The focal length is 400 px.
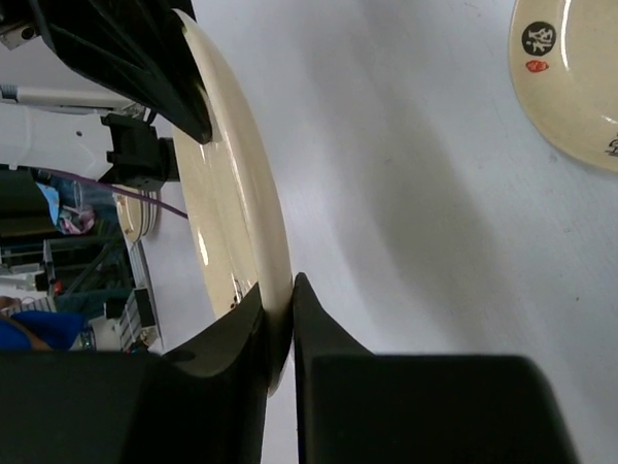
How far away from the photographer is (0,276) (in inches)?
106.69

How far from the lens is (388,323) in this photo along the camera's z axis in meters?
0.340

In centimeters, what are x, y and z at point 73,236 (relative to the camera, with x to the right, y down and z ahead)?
(-182.8, 3.6, 308.2)

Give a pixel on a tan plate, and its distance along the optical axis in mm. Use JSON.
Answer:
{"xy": [581, 76], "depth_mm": 213}

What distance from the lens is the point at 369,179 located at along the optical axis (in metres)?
0.342

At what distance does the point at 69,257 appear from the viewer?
3.097m

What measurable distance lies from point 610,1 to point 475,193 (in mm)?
117

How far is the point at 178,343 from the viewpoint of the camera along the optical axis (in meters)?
0.782

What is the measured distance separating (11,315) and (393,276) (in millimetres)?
1089

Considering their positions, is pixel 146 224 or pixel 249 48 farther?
pixel 146 224

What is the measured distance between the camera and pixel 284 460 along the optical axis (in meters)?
0.486

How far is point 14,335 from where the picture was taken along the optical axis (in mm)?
968

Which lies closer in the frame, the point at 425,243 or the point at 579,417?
the point at 579,417

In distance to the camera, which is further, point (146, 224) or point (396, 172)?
point (146, 224)

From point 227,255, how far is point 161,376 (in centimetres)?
17.2

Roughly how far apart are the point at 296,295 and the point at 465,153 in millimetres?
201

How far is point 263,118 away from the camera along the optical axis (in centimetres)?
46.5

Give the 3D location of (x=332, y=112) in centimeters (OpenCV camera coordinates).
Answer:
(2.1, -10.9, 37.1)
